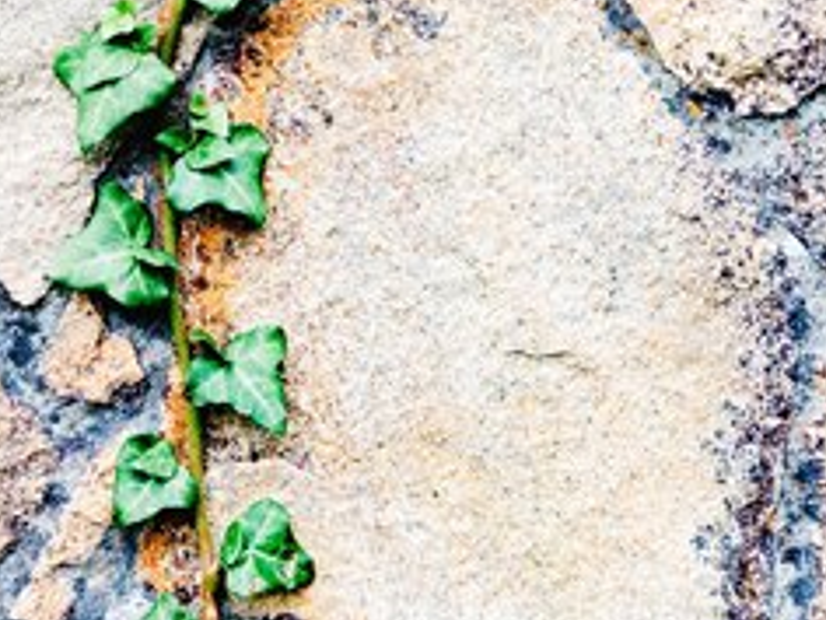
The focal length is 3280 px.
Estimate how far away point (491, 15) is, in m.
1.074
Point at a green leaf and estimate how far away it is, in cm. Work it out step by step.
Pixel: (113, 75)
Edge pixels: (89, 148), (131, 1)
Span in the image = √((131 − 89)² + (148 − 1)²) = 153 px
Physical span ≈ 4.9 cm
Distance = focal length × physical span ÷ span in the image = 3280 × 4.9 ÷ 153 = 105.0 cm
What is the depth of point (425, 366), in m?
1.071
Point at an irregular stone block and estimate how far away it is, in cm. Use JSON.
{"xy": [505, 338], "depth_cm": 106.9}
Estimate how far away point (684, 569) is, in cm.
106.6
